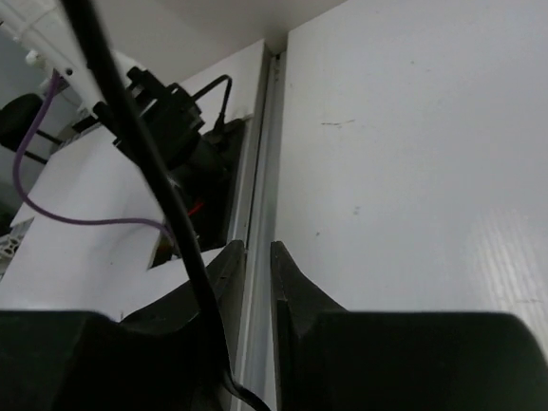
between the spot at pixel (175, 270) and the spot at pixel (392, 231) which is further from camera
A. the spot at pixel (175, 270) B. the spot at pixel (392, 231)

A.

I want the one farther from the camera, the spot at pixel (503, 207) or the spot at pixel (313, 11).
A. the spot at pixel (503, 207) B. the spot at pixel (313, 11)

B.

which is deeper the spot at pixel (174, 92) or the spot at pixel (325, 41)
A. the spot at pixel (174, 92) B. the spot at pixel (325, 41)

B.

